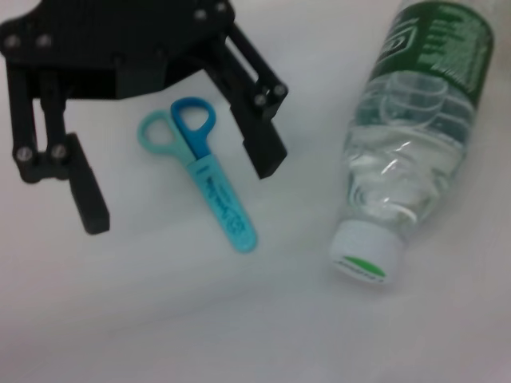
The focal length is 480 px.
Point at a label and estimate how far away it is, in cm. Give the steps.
Pixel: (439, 39)
Opposite edges: (388, 35), (490, 61)
Apparent size = √((490 - 388)² + (61 - 35)²) = 105 px
Actual size ≈ 5.4 cm
Depth = focal length × actual size / apparent size = 480 × 5.4 / 105 = 24.7 cm
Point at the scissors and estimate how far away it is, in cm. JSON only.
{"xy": [188, 147], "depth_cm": 30.3}
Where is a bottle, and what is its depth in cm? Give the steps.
Pixel: (409, 137)
Opposite edges: (352, 120), (466, 150)
Apparent size = √((466 - 352)² + (150 - 120)²) = 118 px
Actual size ≈ 5.5 cm
Depth = focal length × actual size / apparent size = 480 × 5.5 / 118 = 22.4 cm
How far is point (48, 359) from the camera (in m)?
0.26
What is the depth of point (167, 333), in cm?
25.2
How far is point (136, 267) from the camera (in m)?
0.27
